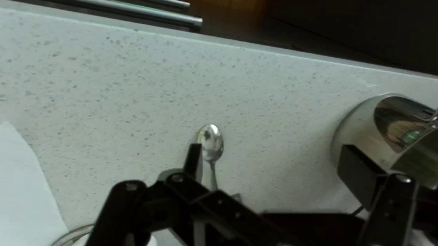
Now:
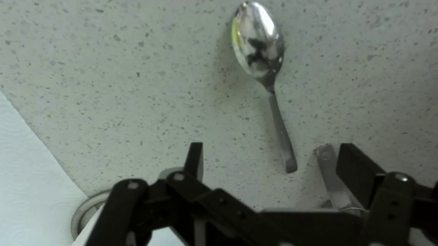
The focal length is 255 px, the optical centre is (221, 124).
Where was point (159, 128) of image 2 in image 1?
hidden
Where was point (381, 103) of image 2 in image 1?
[266, 172]
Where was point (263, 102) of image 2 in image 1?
[206, 170]
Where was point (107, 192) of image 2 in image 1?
[88, 225]
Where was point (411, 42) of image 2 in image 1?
[280, 146]
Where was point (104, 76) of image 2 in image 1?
[116, 154]
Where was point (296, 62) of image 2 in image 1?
[227, 151]
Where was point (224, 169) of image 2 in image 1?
hidden
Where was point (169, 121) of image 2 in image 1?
[149, 179]
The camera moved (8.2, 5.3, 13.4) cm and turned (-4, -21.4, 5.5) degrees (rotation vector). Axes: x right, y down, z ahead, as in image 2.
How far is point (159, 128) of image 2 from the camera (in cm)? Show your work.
In image 1: hidden, so can't triangulate
Depth by eye ≈ 21.2 cm
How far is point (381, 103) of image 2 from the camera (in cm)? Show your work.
In image 1: (266, 172)
Lens distortion: small
With the camera's turn undone = (266, 172) rotated by (4, 21.4, -5.5) degrees = (380, 149)
Parallax in y = 149 - 103 = 46 px
Pixels from centre = 149 - 124 = 25 px
Depth = (focal length · move down - pixels from centre · move ahead) / parallax = (255 · 5.3 - 25 · 13.4) / 46 = (1351.5 - 335) / 46 = 1016.5 / 46 = 22.1 cm
